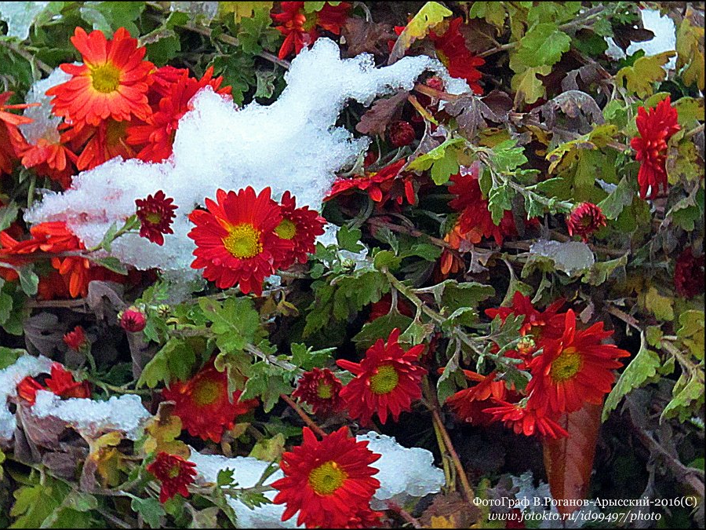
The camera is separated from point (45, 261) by 65 centimeters.
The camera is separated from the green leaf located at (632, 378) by 61 centimeters.
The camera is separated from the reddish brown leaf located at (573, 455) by 64 centimeters.
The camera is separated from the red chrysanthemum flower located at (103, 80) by 63 centimeters.
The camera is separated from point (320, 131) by 63 centimeters.
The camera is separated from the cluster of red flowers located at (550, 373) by 60 centimeters.
